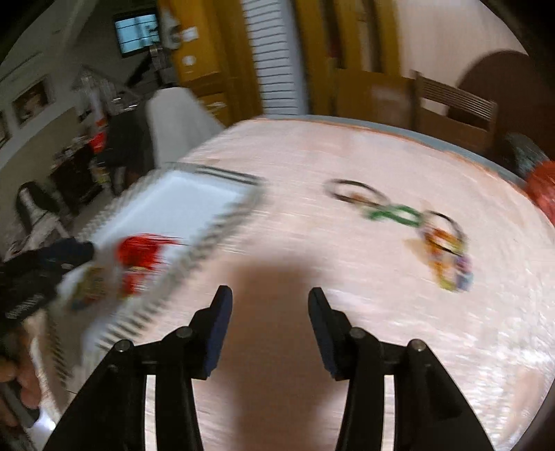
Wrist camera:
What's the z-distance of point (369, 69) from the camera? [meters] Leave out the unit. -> 0.631
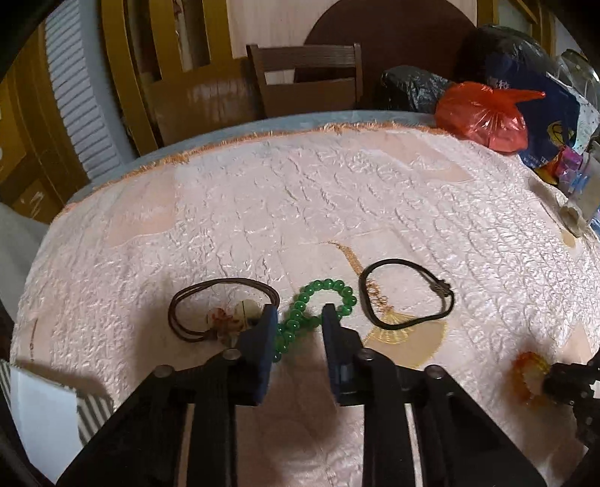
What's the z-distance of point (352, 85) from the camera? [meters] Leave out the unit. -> 0.625
